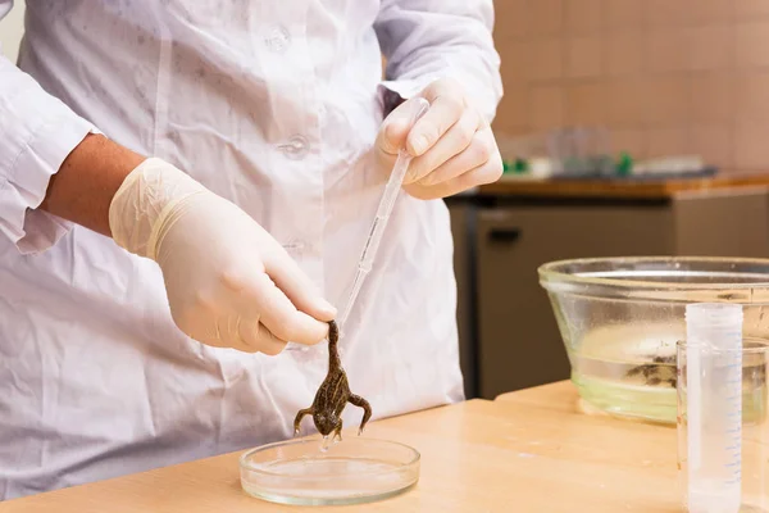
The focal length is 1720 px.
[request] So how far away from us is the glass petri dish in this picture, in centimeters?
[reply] 99.5
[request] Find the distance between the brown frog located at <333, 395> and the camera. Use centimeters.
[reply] 100.3
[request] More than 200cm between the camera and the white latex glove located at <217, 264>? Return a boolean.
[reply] false
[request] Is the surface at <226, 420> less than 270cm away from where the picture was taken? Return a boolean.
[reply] true
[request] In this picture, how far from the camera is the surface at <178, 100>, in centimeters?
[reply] 113.4
